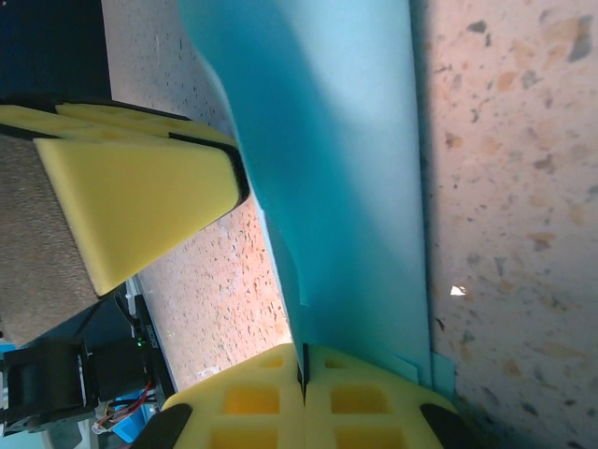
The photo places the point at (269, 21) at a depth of nine centimetres.
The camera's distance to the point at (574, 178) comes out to five centimetres.
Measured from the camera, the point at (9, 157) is seven centimetres away.
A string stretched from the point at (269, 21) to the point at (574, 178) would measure seven centimetres.
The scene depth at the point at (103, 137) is eight centimetres.
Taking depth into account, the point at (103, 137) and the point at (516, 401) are ten centimetres apart.
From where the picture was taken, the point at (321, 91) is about eight centimetres away.
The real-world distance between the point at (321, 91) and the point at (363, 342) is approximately six centimetres.
